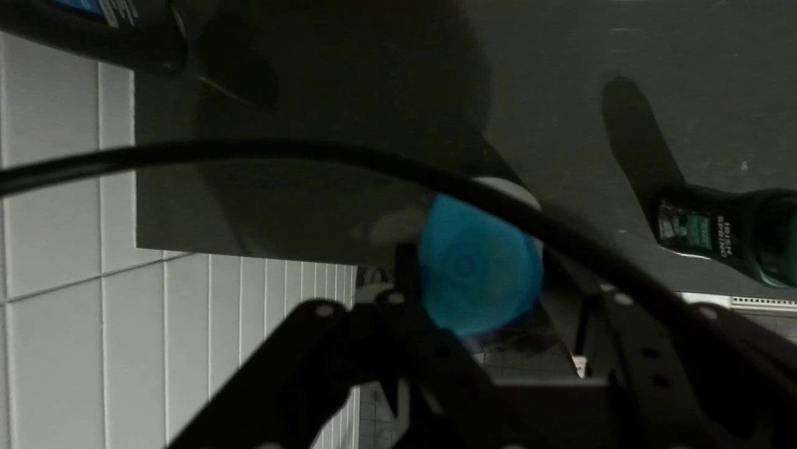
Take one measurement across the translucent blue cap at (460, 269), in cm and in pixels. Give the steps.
Physical size: about 4.3 cm
Opposite edges: (418, 251), (536, 301)
Apparent size = sqrt((536 - 418)^2 + (301 - 251)^2) = 128 px
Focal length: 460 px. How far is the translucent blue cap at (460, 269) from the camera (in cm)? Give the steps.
Distance from the camera = focal length * physical size / apparent size = 460 * 4.3 / 128 = 15.5 cm
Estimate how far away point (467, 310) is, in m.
0.152
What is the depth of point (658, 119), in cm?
31.6
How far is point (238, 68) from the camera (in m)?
0.360
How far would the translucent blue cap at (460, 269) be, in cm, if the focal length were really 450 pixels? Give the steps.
Distance from the camera = focal length * physical size / apparent size = 450 * 4.3 / 128 = 15.1 cm
